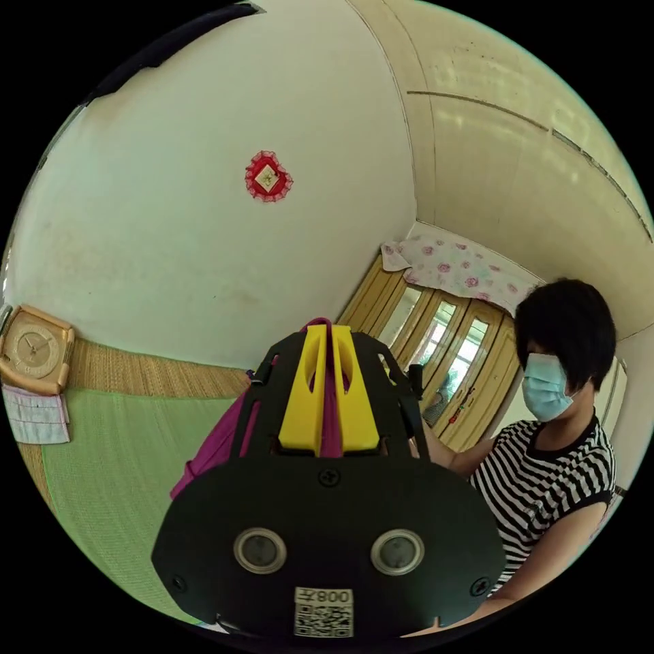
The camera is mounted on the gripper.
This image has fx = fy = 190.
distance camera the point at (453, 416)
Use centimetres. Approximately 169.4 centimetres.
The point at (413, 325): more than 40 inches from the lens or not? Yes
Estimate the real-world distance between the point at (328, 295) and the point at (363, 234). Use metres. I'd say 0.765 metres.
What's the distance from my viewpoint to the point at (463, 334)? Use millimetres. It's about 1845 millimetres away.
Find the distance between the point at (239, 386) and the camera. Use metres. Around 1.240 metres.
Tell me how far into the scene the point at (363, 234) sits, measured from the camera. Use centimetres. Approximately 186.9 centimetres.
